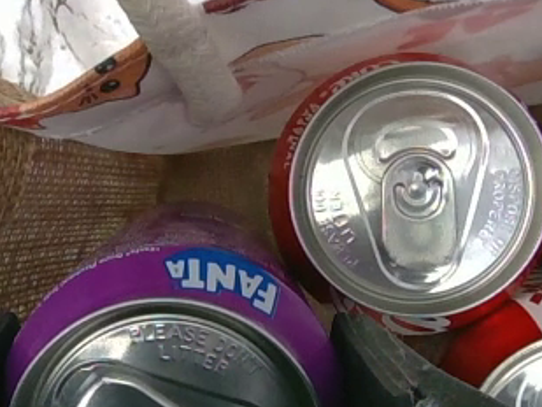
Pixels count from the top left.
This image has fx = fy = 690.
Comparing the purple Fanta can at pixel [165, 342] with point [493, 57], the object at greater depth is point [493, 57].
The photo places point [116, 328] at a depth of 4.4in.
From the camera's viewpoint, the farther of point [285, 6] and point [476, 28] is point [476, 28].
